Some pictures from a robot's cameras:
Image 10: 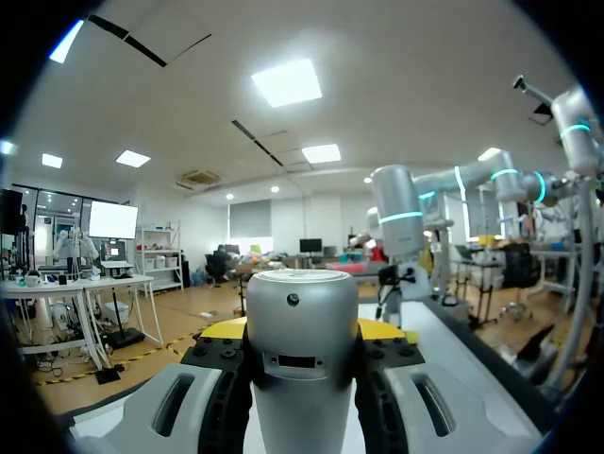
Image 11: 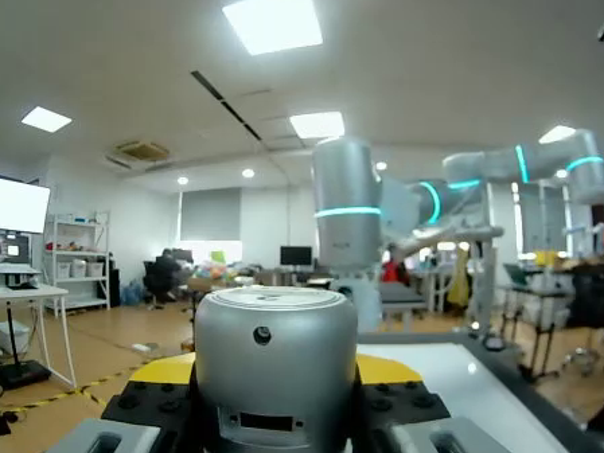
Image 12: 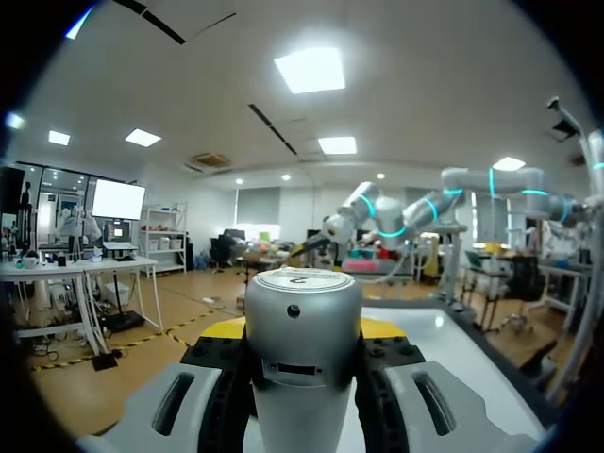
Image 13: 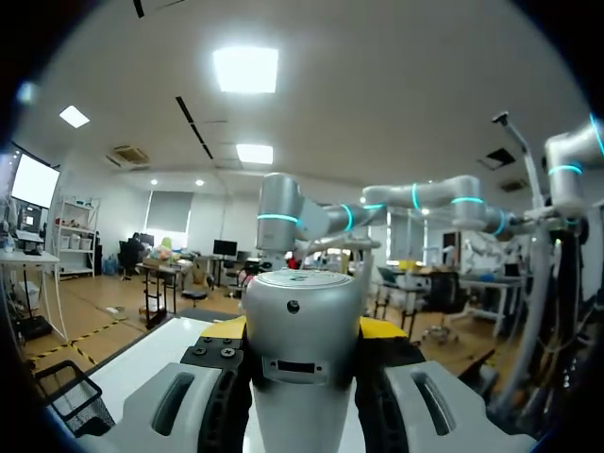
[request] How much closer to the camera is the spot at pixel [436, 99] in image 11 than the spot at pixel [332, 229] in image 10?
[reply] 2.29 metres.
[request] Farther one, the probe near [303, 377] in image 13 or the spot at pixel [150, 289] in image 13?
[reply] The spot at pixel [150, 289] in image 13.
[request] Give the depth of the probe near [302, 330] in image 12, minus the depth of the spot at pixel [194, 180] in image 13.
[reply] -3.87 metres.
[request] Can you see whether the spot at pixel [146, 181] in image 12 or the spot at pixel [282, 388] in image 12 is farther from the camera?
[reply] The spot at pixel [146, 181] in image 12.
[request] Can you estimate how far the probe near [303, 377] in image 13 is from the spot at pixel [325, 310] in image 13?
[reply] 0.03 metres.
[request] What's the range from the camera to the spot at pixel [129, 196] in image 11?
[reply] 4.70 metres.
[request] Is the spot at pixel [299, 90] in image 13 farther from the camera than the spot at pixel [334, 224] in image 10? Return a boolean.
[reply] False
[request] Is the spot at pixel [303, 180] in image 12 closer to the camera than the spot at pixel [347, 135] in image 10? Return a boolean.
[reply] False
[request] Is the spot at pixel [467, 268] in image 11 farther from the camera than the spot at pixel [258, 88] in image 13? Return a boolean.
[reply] True
